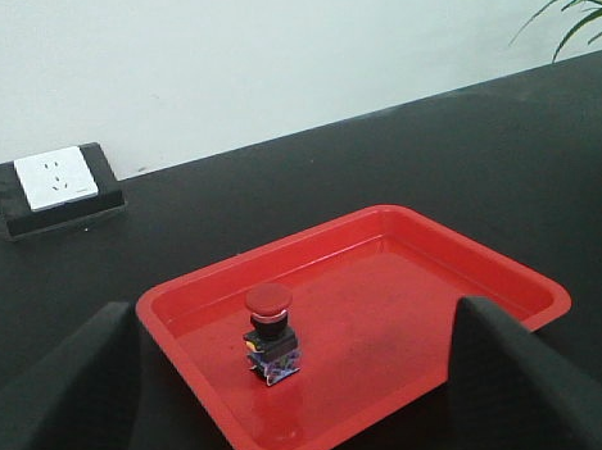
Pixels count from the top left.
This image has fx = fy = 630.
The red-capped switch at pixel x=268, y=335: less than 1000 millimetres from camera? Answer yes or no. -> yes
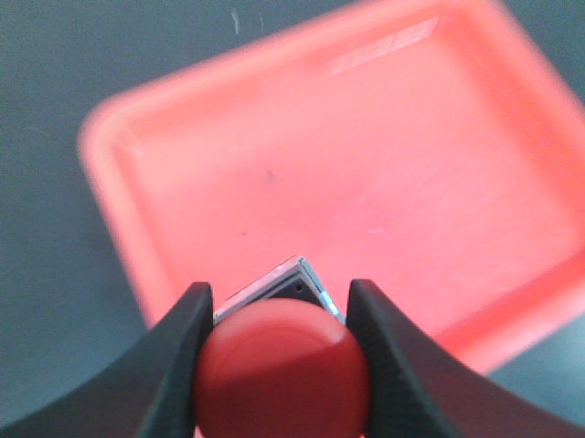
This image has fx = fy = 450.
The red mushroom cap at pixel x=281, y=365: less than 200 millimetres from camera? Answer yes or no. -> yes
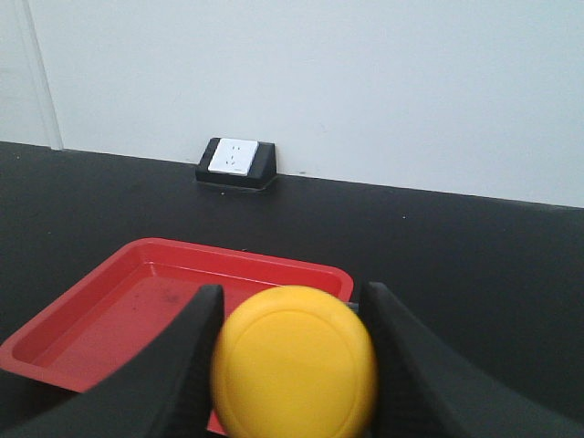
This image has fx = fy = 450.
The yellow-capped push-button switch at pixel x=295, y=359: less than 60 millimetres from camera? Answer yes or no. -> no
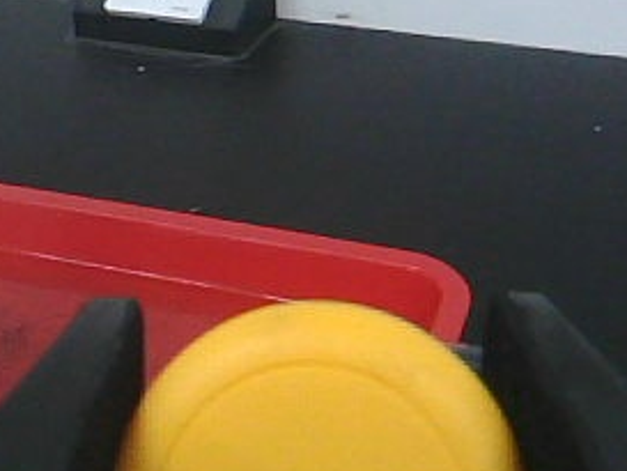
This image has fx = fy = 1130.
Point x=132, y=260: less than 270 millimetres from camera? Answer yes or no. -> no
